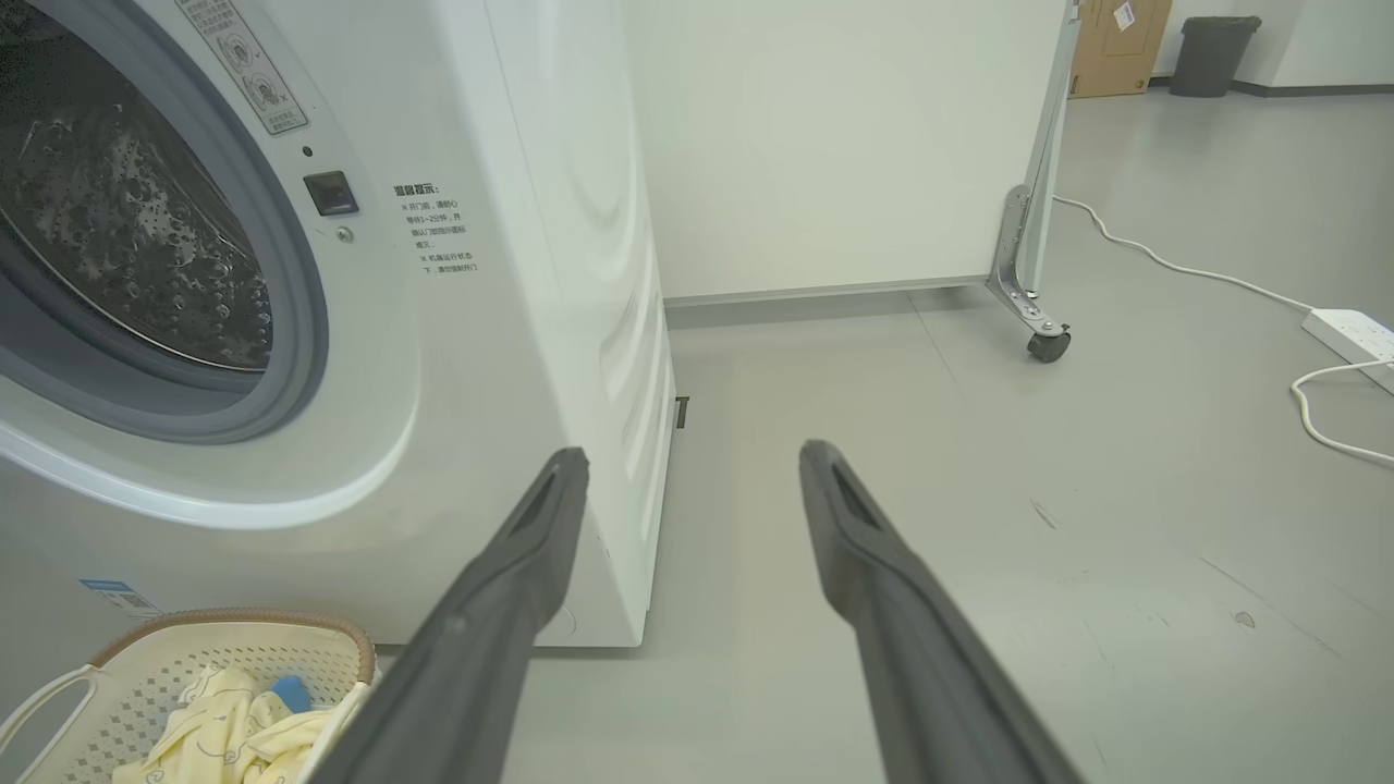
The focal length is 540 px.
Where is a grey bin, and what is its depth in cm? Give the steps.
Position in the image: (1217, 36)
Edges: (1181, 47), (1239, 61)
Size in the image = √((1239 − 1181)² + (61 − 47)²) = 60 px
Real size ≈ 24.8 cm
Distance = focal length × real size ÷ size in the image = 540 × 24.8 ÷ 60 = 223.2 cm
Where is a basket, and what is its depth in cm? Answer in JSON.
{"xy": [278, 644], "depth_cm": 46.6}
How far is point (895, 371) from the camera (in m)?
0.863
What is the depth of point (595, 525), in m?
0.390
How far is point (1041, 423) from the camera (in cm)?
73.1
